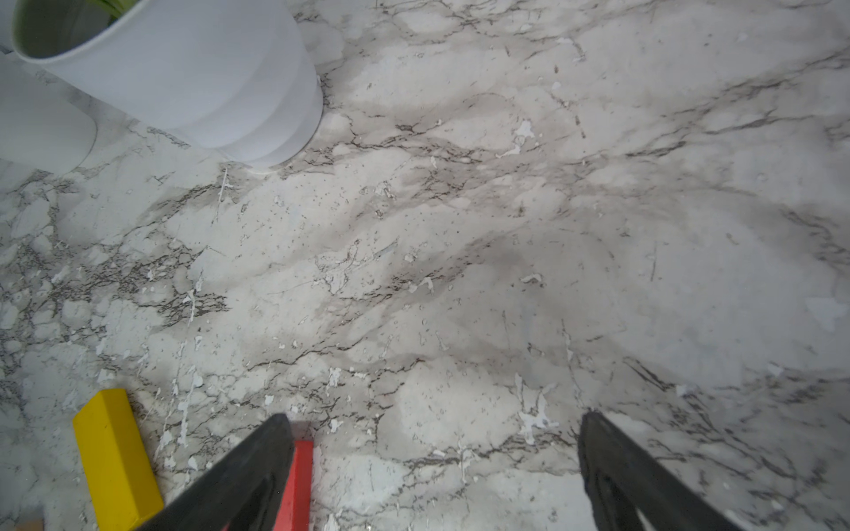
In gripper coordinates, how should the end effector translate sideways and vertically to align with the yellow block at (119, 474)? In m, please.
Left by 0.197 m / down by 0.109 m
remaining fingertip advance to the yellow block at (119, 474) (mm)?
~50 mm
